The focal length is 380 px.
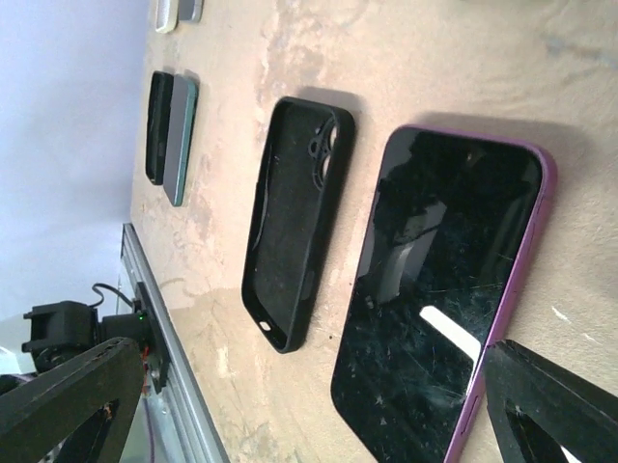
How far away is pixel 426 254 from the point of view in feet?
0.48

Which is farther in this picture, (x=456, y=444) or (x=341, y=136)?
(x=341, y=136)

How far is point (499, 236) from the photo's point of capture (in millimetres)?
121

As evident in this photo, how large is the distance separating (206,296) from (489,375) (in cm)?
32.5

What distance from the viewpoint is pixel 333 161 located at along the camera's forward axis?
7.67 inches

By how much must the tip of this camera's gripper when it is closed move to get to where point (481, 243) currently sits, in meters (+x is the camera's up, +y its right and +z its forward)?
(0.029, 0.057, 0.031)

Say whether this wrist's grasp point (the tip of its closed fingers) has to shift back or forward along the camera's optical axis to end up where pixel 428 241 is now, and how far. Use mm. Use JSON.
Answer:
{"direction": "forward", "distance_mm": 48}

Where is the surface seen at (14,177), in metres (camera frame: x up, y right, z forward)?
(0.094, -0.525, 0.666)

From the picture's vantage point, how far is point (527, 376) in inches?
2.98

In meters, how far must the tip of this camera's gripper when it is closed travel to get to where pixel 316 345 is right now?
0.13

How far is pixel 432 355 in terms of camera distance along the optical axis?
5.63 inches

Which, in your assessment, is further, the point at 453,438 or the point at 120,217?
the point at 120,217

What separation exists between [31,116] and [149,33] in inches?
9.87

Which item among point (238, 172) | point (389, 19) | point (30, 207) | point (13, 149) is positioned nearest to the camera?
point (389, 19)

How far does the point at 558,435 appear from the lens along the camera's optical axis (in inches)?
2.65

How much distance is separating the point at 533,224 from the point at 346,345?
106mm

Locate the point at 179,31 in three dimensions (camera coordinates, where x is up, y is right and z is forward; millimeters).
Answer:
(248, -163, 468)

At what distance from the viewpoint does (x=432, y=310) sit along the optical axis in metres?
0.14

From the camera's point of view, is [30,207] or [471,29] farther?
[30,207]

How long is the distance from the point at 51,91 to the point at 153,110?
248 mm

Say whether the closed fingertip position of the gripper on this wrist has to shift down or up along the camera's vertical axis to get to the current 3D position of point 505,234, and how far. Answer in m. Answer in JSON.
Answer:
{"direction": "up", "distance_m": 0.032}

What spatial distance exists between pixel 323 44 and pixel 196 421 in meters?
0.38

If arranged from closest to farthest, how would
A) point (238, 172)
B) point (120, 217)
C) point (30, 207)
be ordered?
point (238, 172) → point (30, 207) → point (120, 217)

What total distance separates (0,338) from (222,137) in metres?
0.39

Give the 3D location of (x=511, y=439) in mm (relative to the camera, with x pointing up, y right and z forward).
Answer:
(-46, 44, 82)

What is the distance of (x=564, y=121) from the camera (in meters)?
0.12

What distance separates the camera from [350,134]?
19.2cm
